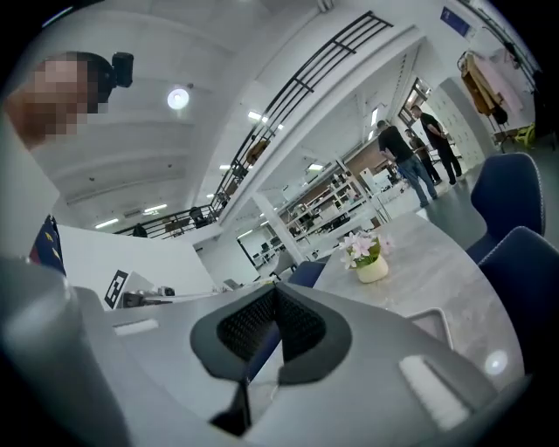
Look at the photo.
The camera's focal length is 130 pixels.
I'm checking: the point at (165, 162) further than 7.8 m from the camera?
no
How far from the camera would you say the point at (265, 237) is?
Maybe 6.03 m.
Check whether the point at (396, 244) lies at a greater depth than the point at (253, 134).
no
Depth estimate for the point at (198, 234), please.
4.34 m or so.
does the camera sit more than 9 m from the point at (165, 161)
no
